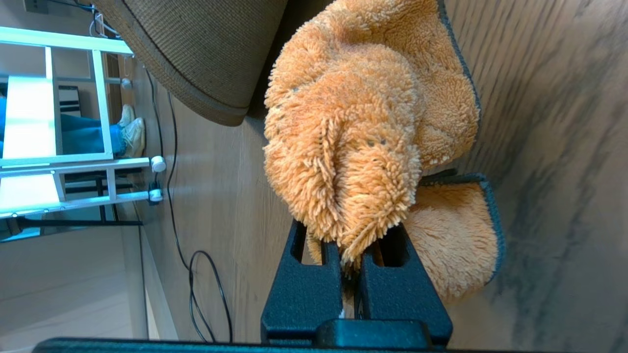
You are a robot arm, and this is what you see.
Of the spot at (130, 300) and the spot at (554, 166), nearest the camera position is the spot at (554, 166).
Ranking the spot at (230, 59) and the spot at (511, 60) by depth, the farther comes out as the spot at (230, 59).
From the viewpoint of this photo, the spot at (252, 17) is 28 cm away.
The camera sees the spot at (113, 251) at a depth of 174 cm.
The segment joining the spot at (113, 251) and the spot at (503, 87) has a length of 205 cm.
